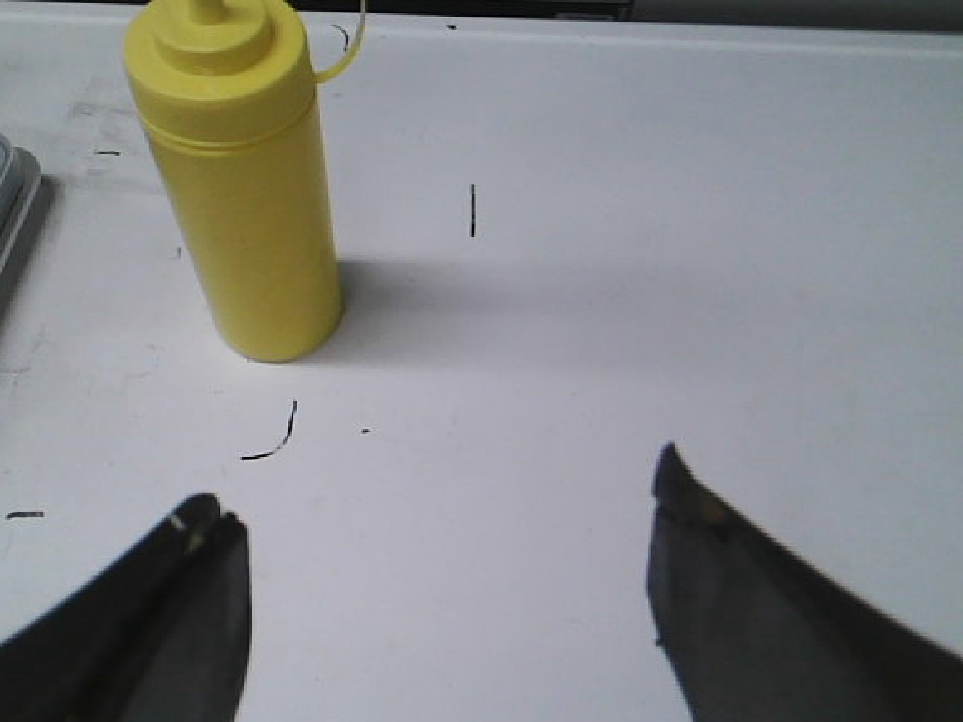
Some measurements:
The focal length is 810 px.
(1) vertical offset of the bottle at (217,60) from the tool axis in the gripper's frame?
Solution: up 5.8 cm
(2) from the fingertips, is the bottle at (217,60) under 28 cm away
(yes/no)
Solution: yes
